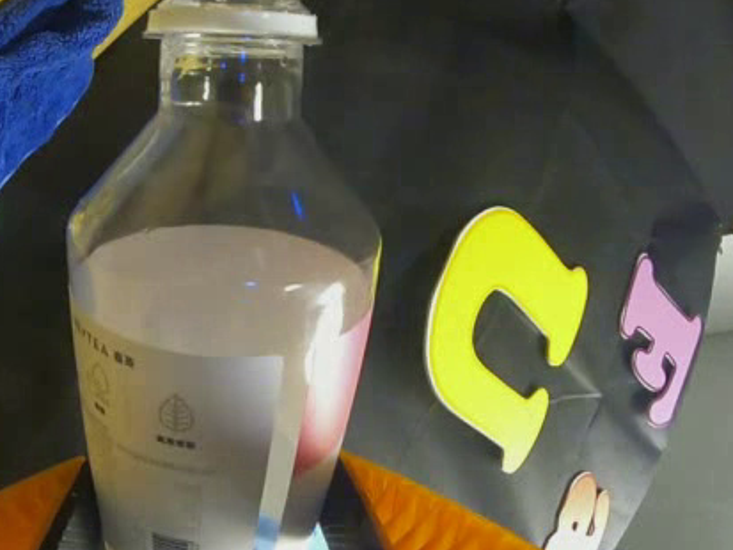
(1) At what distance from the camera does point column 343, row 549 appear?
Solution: 11.4 cm
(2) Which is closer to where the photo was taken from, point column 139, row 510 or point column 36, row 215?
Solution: Point column 139, row 510
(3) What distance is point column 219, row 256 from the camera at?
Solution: 7.9 cm
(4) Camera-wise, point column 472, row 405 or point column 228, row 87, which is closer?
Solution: Point column 228, row 87
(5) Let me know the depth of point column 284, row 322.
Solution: 8.1 cm
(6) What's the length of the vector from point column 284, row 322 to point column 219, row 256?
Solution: 1.4 cm
